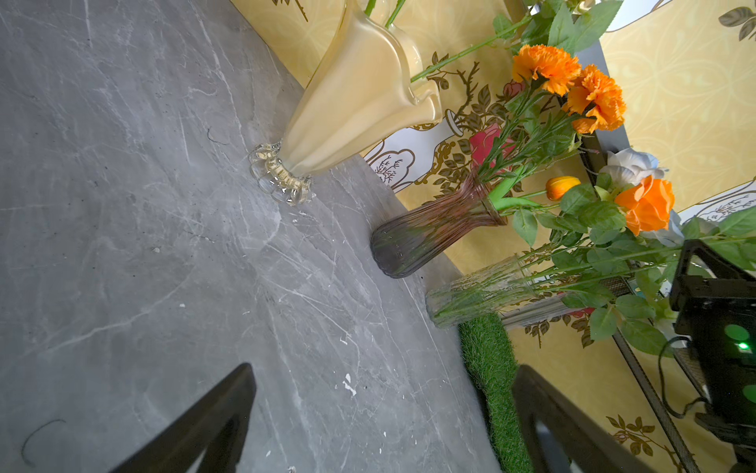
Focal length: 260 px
The gap from the gripper tips to the orange-yellow tulip located at x=560, y=184 is around 41 cm.
To point right at the green stem located at x=526, y=20, I need to shift 19 cm to the right and 16 cm up.
The gripper's remaining advance to be level with the green stem located at x=526, y=20 is 36 cm.
